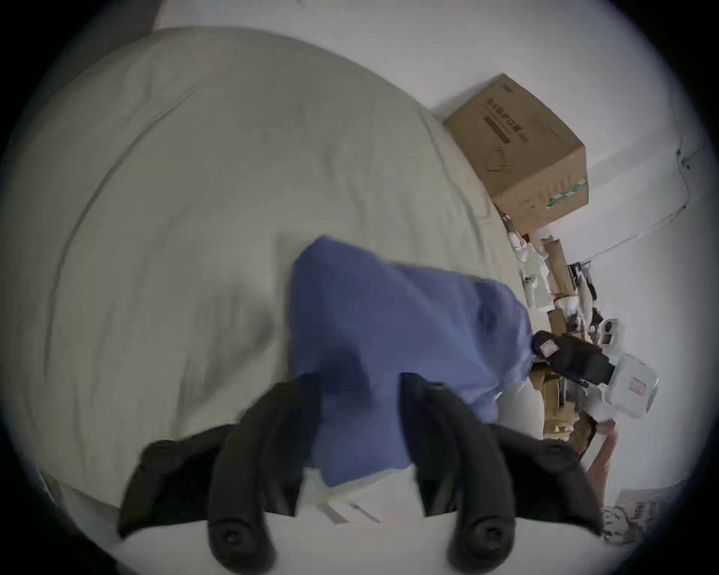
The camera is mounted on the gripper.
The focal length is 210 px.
Check which of point (478, 179) and point (375, 116) is farther from the camera.
point (478, 179)

Is point (524, 159) further away from the camera than point (428, 176)? Yes or no?
yes

Compute the depth of point (400, 167) in camera coordinates. (Unit: centimeters)
30.2 cm

Distance from point (524, 159) to point (407, 226)? (Unit: centimeters)
80.4 cm

How much farther away does point (473, 124) sit than point (407, 226)? (Unit: centimeters)
49.7 cm

So how far is point (375, 116) from point (428, 176)? (Unit: centimeters)
17.1 cm

